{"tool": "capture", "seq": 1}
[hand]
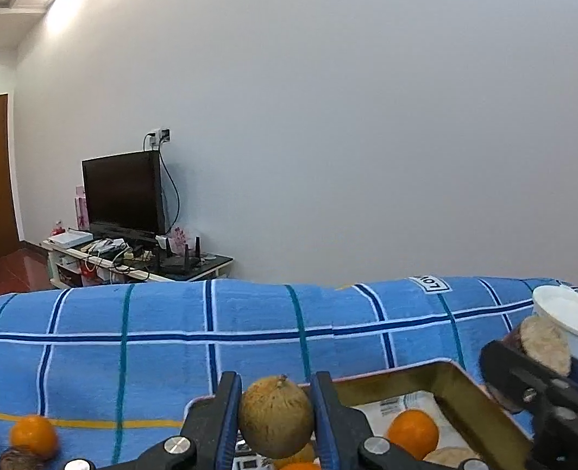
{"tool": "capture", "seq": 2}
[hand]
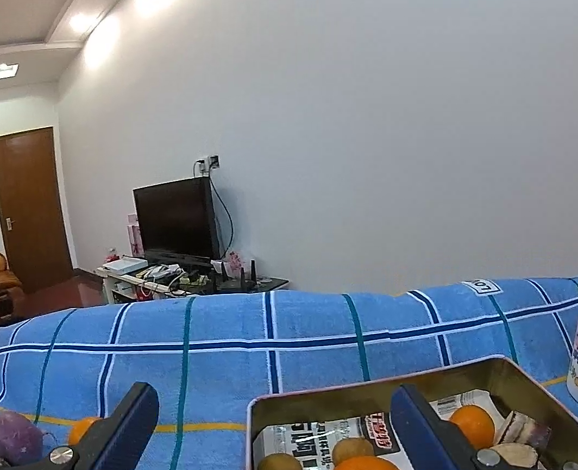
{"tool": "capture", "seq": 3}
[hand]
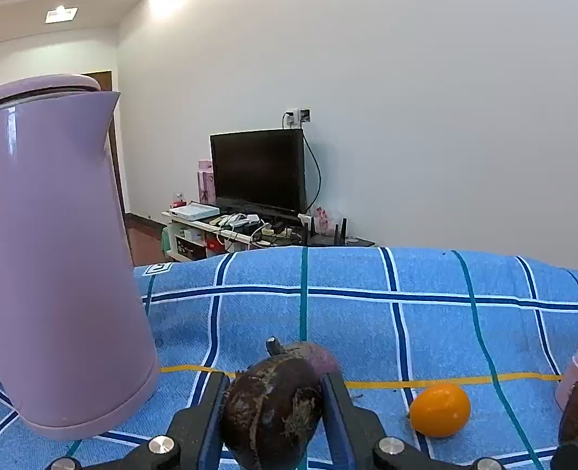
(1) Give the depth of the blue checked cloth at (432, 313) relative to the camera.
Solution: ~26.3 centimeters.
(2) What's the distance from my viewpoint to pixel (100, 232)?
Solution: ~17.9 centimeters.
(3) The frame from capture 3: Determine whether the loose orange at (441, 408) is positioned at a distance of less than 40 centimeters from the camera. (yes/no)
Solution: Yes.
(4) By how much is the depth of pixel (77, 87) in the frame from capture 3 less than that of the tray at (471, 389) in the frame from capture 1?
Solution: 4.3 centimeters.
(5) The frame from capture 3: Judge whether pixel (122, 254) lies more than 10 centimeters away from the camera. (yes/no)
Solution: Yes.
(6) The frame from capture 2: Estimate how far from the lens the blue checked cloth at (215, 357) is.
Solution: ~27.1 centimeters.
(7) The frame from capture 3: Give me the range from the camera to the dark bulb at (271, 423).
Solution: ~8.2 centimeters.
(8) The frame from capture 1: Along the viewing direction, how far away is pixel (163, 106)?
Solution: ~164.7 centimeters.
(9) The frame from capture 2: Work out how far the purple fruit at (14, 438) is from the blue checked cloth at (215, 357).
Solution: ~18.7 centimeters.
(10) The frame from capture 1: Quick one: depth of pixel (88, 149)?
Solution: ~209.9 centimeters.
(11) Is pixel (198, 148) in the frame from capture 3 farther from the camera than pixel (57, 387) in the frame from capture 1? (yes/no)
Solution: Yes.
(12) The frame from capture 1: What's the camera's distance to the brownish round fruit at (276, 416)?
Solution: ~9.0 centimeters.
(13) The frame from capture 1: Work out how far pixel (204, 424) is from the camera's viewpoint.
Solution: ~8.0 centimeters.
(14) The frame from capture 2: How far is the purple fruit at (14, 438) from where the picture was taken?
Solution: ~14.1 centimeters.
